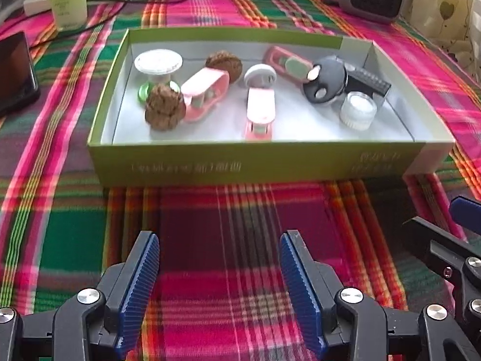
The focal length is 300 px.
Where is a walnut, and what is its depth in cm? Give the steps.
Position in the image: (222, 60)
Edges: (210, 54), (241, 74)
Size in pixels = sqrt((241 - 210)^2 + (74 - 54)^2) = 37 px
True size: about 3.0 cm
Distance = focal length * true size / size in pixels = 300 * 3.0 / 37 = 24.3 cm
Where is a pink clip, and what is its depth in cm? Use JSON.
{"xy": [203, 88], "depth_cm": 19.6}
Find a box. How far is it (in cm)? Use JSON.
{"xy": [133, 148], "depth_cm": 14.4}
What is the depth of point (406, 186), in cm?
18.1
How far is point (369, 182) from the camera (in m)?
0.182
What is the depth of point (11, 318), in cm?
6.0
